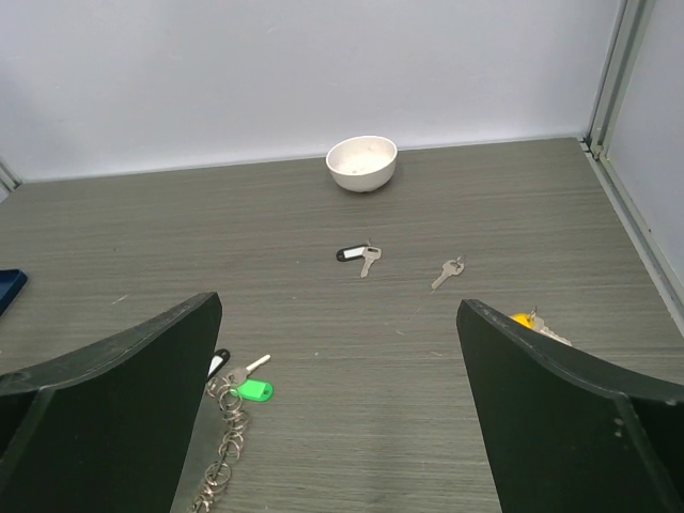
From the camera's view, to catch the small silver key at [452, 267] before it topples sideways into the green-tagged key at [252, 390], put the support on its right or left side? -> left
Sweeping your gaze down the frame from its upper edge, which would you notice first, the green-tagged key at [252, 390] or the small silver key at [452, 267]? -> the small silver key
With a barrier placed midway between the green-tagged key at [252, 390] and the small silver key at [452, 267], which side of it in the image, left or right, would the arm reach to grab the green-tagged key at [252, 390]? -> left
